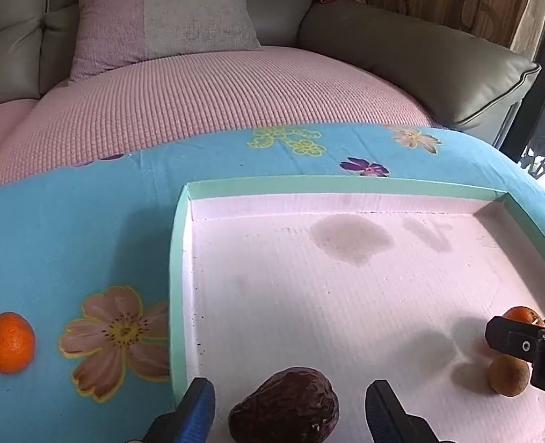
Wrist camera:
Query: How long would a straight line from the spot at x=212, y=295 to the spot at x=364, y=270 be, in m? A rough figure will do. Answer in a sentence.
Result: I'd say 0.10 m.
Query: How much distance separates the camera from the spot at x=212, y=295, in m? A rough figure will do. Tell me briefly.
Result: Roughly 0.18 m.
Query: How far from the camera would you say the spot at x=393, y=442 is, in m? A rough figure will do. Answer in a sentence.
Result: It's 0.07 m away.
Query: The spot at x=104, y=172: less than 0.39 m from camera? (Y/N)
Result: Y
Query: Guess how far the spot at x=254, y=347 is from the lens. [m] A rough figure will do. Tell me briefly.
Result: Around 0.16 m.
